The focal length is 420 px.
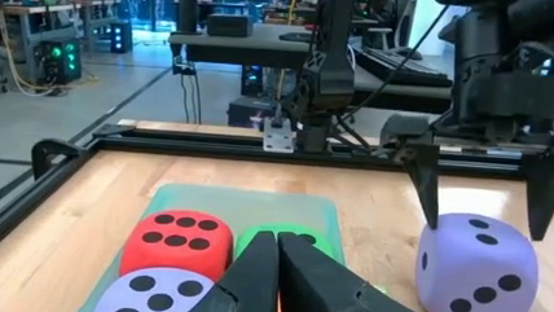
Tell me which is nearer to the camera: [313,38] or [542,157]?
[542,157]

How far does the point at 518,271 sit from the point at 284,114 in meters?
0.552

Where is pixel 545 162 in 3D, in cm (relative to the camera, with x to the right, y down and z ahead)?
(23.0, 0.6, 38.3)

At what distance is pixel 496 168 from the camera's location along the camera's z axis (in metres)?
0.732

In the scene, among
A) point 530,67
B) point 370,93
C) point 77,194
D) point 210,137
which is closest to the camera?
point 530,67

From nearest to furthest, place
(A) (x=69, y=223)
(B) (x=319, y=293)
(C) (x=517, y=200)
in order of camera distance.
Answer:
(B) (x=319, y=293) < (A) (x=69, y=223) < (C) (x=517, y=200)

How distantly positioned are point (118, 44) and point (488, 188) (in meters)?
5.238

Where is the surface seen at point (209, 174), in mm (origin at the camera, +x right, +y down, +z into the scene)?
(-108, 29, 649)

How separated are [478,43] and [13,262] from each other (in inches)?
19.35

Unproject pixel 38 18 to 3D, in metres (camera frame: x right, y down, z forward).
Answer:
(-2.423, -1.394, 4.062)

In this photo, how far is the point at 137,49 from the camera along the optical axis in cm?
537.6

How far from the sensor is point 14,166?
2.422 meters

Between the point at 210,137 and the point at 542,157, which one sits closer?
the point at 542,157

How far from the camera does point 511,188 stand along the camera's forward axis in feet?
2.298

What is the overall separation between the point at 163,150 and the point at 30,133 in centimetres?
273.0

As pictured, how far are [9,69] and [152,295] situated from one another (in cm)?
462.5

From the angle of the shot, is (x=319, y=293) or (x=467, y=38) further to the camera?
(x=467, y=38)

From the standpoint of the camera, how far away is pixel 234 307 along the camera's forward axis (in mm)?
65

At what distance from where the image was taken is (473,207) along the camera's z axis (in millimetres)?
622

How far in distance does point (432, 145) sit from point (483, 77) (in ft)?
0.224

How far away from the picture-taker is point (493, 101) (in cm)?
34.4

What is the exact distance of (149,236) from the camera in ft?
1.069

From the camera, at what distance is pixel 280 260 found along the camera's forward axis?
95 millimetres
